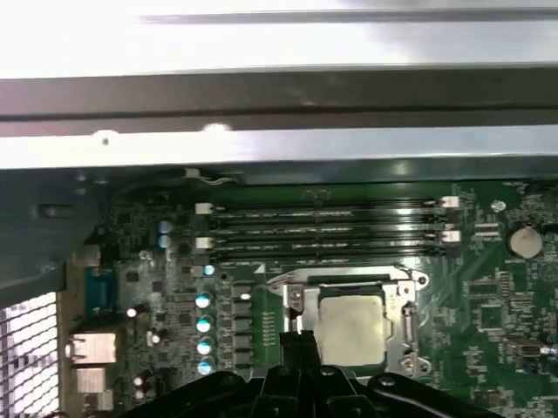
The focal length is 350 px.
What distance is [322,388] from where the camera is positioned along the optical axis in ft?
0.328

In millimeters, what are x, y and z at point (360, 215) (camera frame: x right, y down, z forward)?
(53, 2, 220)

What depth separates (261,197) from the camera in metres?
0.220

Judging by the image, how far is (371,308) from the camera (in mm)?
212

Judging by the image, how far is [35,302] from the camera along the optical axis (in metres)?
0.167

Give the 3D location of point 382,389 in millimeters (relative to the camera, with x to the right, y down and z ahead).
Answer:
(31, 53, 103)

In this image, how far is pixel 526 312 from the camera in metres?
0.222

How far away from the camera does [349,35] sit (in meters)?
0.246

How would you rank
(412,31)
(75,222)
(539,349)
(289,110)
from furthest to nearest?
(412,31)
(539,349)
(75,222)
(289,110)

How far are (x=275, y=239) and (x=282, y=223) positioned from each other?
0.036ft

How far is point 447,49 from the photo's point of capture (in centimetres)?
24.8

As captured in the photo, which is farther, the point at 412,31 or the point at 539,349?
the point at 412,31

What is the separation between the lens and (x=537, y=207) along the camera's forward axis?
223 millimetres

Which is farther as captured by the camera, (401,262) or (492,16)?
(492,16)

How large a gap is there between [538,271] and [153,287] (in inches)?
9.76

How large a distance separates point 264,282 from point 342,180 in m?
0.080

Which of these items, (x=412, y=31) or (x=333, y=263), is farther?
(x=412, y=31)

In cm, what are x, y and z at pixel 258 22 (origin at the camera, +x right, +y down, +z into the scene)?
(-1.3, -13.6, 24.5)

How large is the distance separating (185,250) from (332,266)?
94mm

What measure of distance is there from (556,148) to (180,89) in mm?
80

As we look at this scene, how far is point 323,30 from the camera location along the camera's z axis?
24.6 cm

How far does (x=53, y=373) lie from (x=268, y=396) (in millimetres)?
145

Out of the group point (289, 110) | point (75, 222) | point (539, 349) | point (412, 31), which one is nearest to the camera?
point (289, 110)
